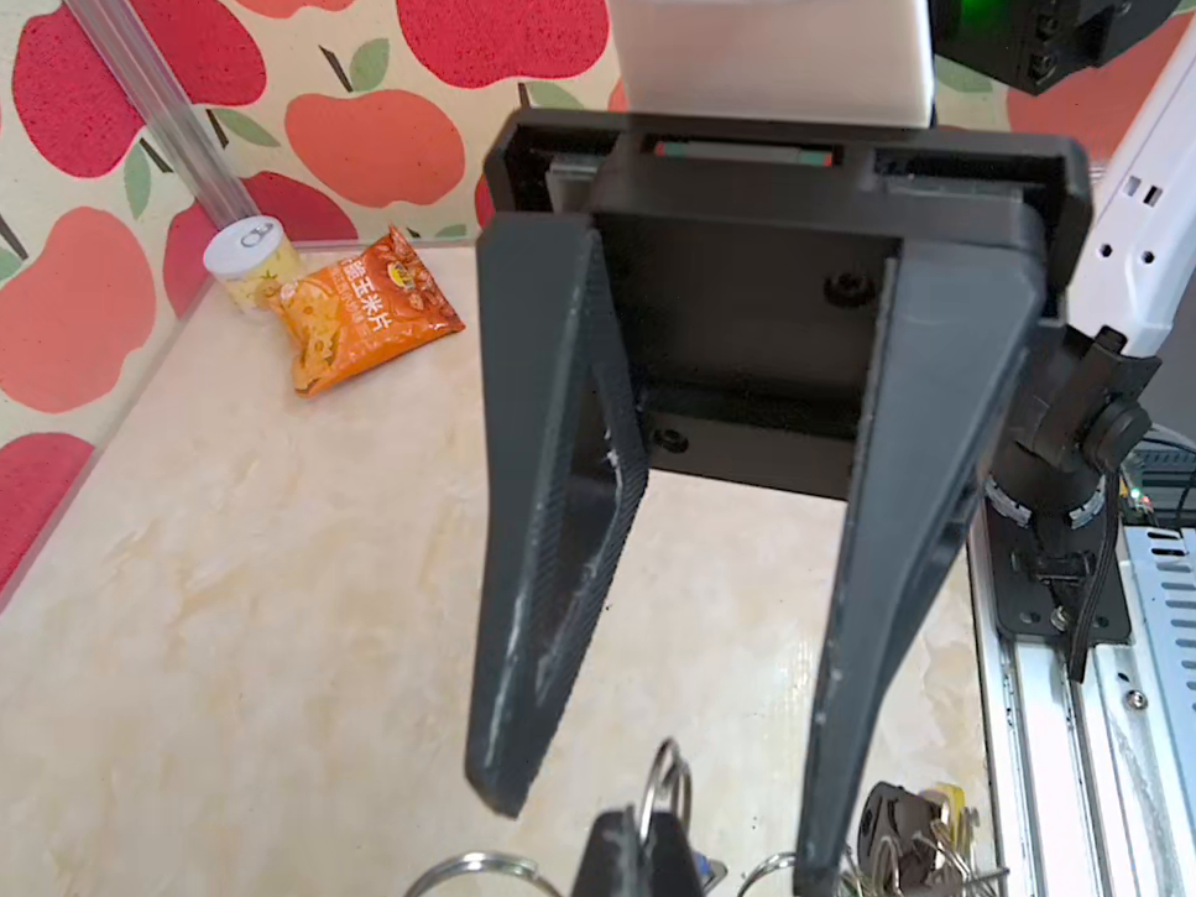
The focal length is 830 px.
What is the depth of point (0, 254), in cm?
68.8
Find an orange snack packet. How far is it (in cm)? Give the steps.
Pixel: (360, 311)
Endpoints: (293, 337), (430, 277)
Span in pixels = sqrt((430 - 293)**2 + (337 - 277)**2) = 150 px
True span ~ 12.6 cm
Depth = focal length * true span / span in pixels = 830 * 12.6 / 150 = 69.7 cm
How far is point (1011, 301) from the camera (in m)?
0.11
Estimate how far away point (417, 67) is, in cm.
75.9
